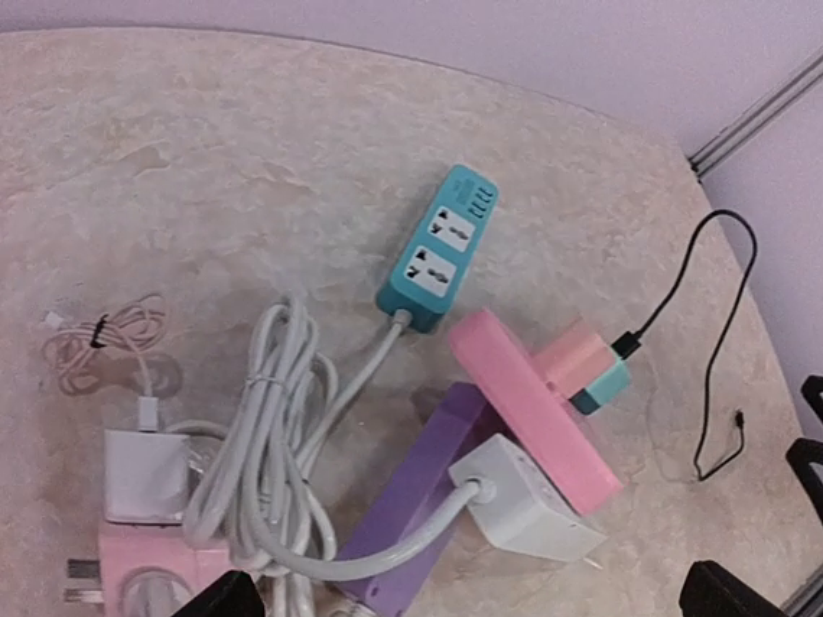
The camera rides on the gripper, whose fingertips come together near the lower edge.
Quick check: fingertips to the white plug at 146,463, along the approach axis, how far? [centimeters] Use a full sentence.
The gripper's remaining advance to be level with the white plug at 146,463 is 8.9 cm.
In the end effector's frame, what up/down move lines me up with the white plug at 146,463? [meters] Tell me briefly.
Shift 0.043 m down.
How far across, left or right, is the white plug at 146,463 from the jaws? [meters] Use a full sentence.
The left/right gap between the gripper fingers and the white plug at 146,463 measures 0.141 m to the left.
